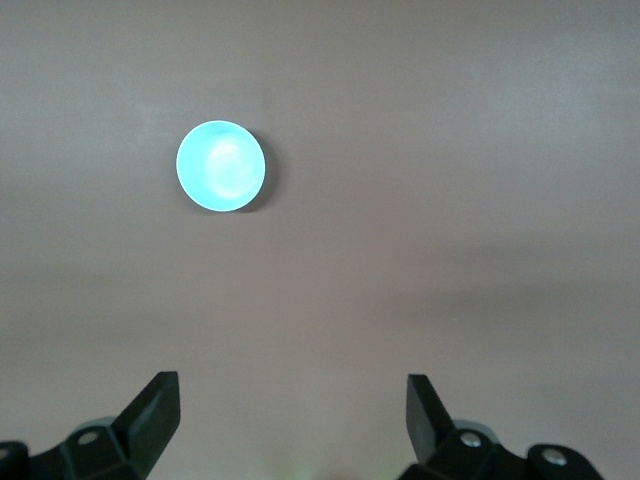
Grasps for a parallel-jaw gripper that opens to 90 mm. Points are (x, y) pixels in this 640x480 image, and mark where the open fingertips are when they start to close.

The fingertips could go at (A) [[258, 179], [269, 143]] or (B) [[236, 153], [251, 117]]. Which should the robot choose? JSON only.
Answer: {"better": "B", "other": "finger_hits_object"}

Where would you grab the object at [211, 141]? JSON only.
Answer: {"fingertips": [[202, 113], [220, 158]]}

